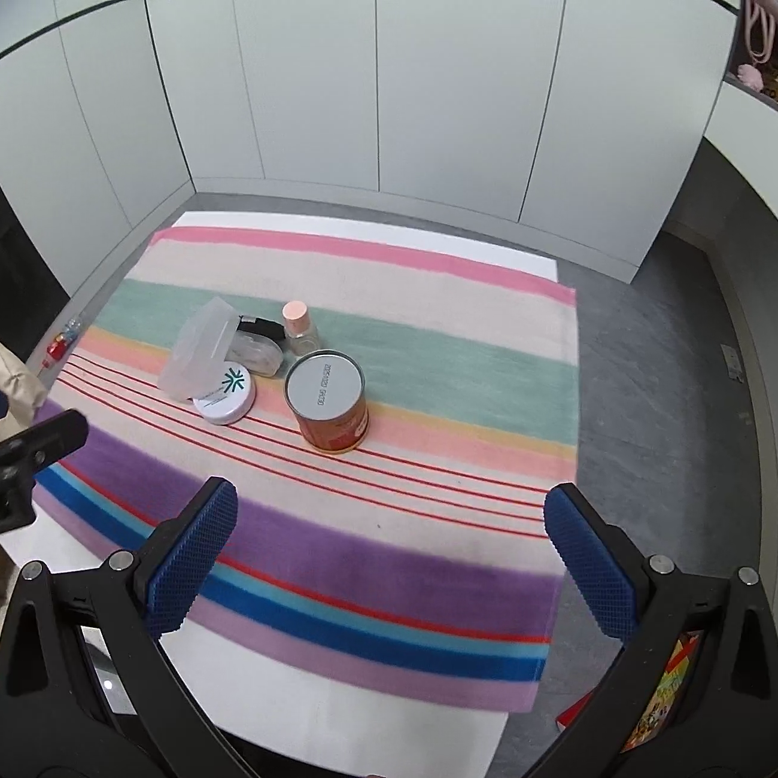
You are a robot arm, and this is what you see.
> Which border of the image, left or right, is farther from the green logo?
right
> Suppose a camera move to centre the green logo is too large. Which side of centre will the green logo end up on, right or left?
right
